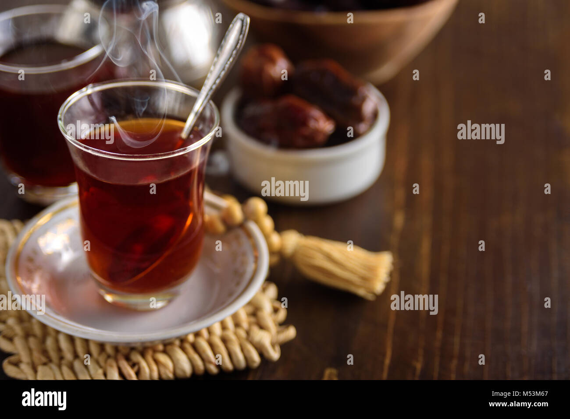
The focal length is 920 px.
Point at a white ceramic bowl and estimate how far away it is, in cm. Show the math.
Position in the image: (308, 164)
Edge pixels: (229, 155), (383, 164)
Apparent size = sqrt((383 - 229)**2 + (164 - 155)**2) = 154 px
Actual size ~ 8.3 cm
Distance = focal length * actual size / apparent size = 920 * 8.3 / 154 = 49.6 cm
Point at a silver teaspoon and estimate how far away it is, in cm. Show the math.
Position in the image: (220, 66)
Edge pixels: (182, 137), (246, 15)
Apparent size = sqrt((246 - 182)**2 + (137 - 15)**2) = 138 px
Actual size ~ 5.9 cm
Distance = focal length * actual size / apparent size = 920 * 5.9 / 138 = 39.3 cm
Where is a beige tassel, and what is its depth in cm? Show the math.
Position in the image: (311, 251)
Edge pixels: (209, 216), (385, 284)
Apparent size = sqrt((385 - 209)**2 + (284 - 216)**2) = 189 px
Actual size ~ 9.1 cm
Distance = focal length * actual size / apparent size = 920 * 9.1 / 189 = 44.3 cm
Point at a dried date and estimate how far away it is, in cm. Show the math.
Position in the image: (286, 121)
Edge pixels: (239, 116), (333, 130)
Apparent size = sqrt((333 - 239)**2 + (130 - 116)**2) = 95 px
Actual size ~ 5.0 cm
Distance = focal length * actual size / apparent size = 920 * 5.0 / 95 = 48.4 cm
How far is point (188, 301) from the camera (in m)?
0.408
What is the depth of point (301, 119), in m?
0.477
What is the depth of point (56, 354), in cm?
39.1
